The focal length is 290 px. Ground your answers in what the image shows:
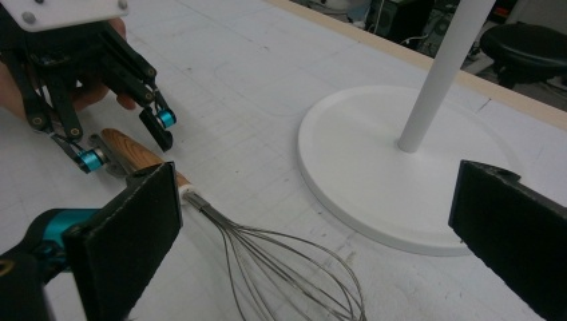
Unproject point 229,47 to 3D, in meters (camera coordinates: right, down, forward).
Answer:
(-0.079, -0.165, 0.426)

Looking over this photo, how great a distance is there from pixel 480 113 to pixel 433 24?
1.468 m

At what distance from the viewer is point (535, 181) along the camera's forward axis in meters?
0.257

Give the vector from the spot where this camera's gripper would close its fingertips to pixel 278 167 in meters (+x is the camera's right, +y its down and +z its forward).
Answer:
(-0.013, 0.000, 0.150)

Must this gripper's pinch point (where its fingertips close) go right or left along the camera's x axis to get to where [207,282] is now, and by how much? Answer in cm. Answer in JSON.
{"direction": "left", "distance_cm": 5.8}

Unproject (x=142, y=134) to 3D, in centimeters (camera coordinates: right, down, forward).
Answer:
(-14.0, -2.6, 28.9)

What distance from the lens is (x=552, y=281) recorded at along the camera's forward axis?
0.062 m

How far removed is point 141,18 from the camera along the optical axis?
19.41 inches

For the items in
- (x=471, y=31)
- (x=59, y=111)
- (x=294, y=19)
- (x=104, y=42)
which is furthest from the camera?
(x=294, y=19)

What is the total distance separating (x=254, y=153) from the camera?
0.900 ft

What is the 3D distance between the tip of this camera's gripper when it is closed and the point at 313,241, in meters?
0.114

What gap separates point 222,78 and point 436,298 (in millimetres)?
317

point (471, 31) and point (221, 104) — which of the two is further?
point (221, 104)

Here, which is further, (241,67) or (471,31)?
(241,67)

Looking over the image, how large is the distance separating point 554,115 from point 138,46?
54.1cm

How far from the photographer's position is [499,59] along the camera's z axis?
974 millimetres

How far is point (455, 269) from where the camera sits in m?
0.199

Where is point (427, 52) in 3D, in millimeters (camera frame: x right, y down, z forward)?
(803, -598, 1612)

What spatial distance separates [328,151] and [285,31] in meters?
0.294

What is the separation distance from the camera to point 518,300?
18.6 centimetres

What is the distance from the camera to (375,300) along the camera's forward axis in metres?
0.184

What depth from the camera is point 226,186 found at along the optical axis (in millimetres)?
246

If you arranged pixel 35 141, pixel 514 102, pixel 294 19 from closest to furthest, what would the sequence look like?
pixel 35 141, pixel 514 102, pixel 294 19

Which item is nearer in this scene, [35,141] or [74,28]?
[74,28]

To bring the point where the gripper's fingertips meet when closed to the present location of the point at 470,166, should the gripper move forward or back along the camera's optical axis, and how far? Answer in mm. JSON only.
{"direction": "back", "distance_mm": 28}

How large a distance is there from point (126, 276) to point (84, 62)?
229mm

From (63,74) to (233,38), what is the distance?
0.277 meters
